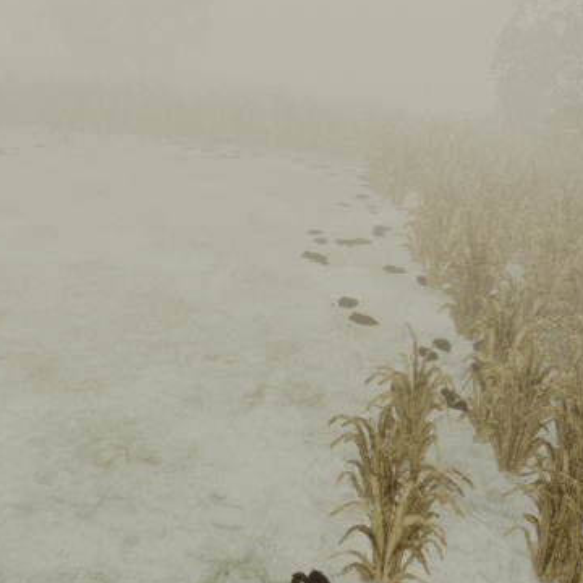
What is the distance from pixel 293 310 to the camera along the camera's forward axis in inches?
375

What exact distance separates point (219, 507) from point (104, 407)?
228 centimetres

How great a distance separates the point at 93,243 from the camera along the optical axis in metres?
11.5

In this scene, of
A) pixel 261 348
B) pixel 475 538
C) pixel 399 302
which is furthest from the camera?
pixel 399 302

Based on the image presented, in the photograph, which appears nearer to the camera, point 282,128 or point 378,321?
point 378,321

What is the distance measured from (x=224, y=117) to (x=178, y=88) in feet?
55.6

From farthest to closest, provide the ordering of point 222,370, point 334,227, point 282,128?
point 282,128 > point 334,227 > point 222,370

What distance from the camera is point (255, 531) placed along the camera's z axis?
201 inches

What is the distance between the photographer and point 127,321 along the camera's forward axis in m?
8.68

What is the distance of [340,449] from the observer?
6277 mm

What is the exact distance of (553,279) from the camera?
8.31 meters

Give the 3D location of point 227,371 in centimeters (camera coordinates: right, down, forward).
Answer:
(-97, 122, 762)

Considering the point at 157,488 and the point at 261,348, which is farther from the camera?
the point at 261,348

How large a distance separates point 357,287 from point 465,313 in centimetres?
276

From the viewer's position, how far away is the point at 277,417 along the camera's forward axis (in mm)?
6786

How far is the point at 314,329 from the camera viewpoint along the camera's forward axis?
896 cm

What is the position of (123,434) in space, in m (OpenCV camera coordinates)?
(-2.09, 1.79, 6.22)

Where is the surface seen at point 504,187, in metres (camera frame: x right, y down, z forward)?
(4.51, -2.18, 11.50)

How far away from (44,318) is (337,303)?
17.1ft

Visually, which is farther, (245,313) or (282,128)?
(282,128)

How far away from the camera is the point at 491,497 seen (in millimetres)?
5567

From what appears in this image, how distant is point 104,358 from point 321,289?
4532 millimetres
